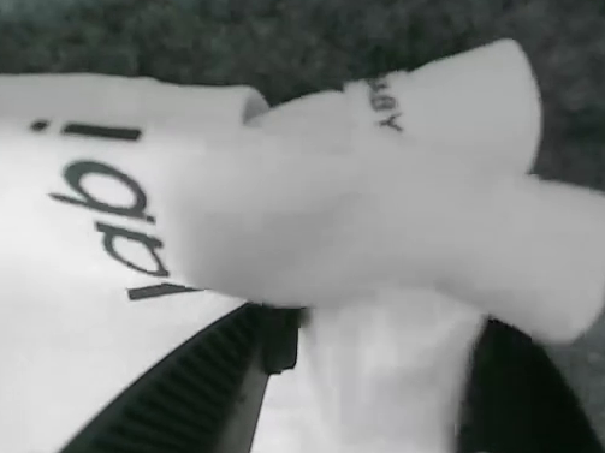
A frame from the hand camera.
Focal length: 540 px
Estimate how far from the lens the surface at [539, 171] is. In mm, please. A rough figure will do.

105 mm

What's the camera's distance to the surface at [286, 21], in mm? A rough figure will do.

96 mm

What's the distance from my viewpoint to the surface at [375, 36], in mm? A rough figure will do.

97 mm

